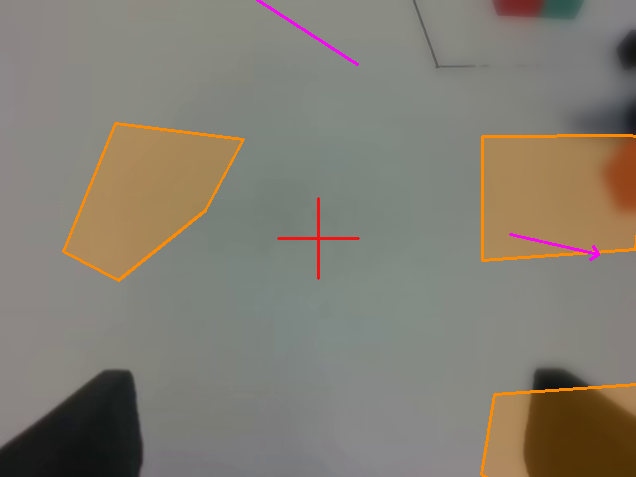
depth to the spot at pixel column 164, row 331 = 13 inches.
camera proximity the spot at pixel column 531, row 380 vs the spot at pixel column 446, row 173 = The spot at pixel column 531, row 380.
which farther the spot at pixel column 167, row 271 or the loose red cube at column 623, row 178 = The loose red cube at column 623, row 178.
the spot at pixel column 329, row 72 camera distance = 18 inches.
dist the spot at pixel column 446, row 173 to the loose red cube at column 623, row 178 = 6 inches.
